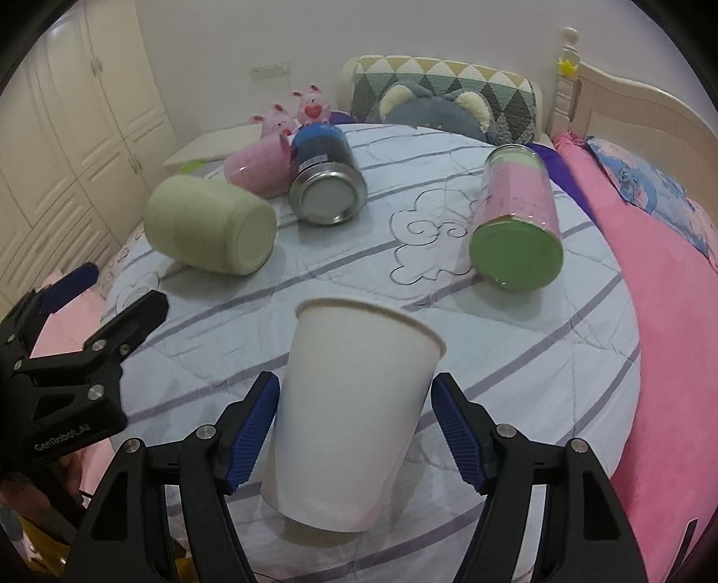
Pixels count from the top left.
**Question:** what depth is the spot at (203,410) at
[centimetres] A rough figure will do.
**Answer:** Approx. 15 centimetres

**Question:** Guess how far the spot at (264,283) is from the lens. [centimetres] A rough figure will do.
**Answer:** Approx. 20 centimetres

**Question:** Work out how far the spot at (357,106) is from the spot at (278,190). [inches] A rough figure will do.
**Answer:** Approx. 33 inches

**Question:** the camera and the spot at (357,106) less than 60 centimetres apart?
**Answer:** No

